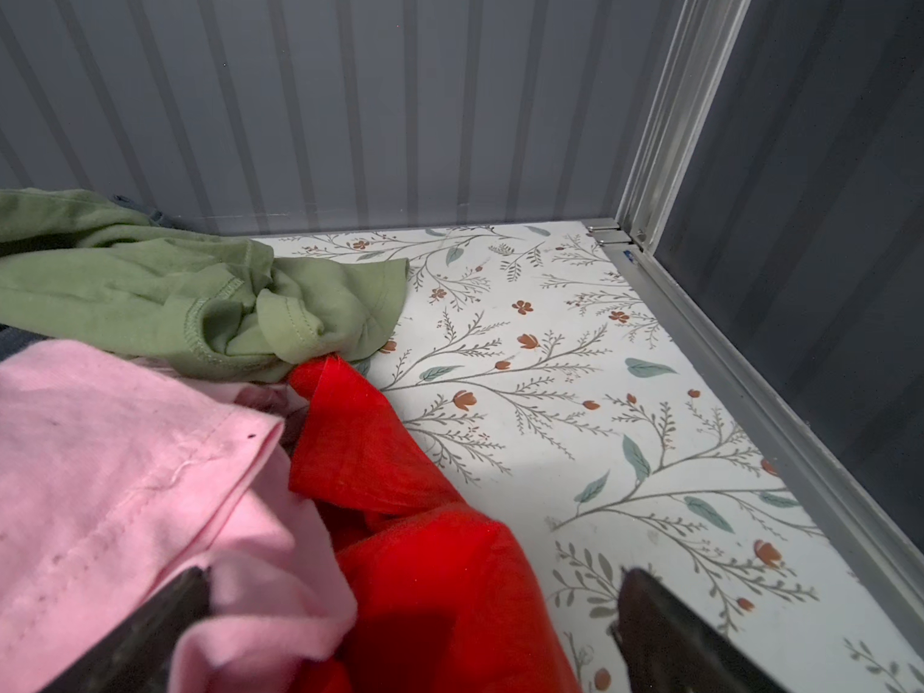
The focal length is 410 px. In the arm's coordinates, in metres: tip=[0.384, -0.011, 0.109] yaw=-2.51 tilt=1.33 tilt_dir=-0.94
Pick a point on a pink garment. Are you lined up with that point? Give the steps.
Pink garment: pixel (41, 506)
Going straight down, the gripper lands at: (411, 615)
Offset right in the image ≈ -0.087 m
Offset up in the image ≈ 0.013 m
Image right, in the arm's axes = (cos(yaw), sin(yaw)) = (cos(-2.51), sin(-2.51)) = (-0.807, -0.590)
Image up, in the arm's axes = (-sin(yaw), cos(yaw)) = (0.590, -0.807)
Move = offset right * image right + offset up * image up = -0.087 * (-0.807, -0.590) + 0.013 * (0.590, -0.807) = (0.078, 0.041) m
New position = tip + move = (0.384, -0.011) + (0.078, 0.041) = (0.462, 0.030) m
Length of the move = sqrt(0.078^2 + 0.041^2) = 0.088 m
Lined up (within 0.02 m)? 0.088 >= 0.02, so no
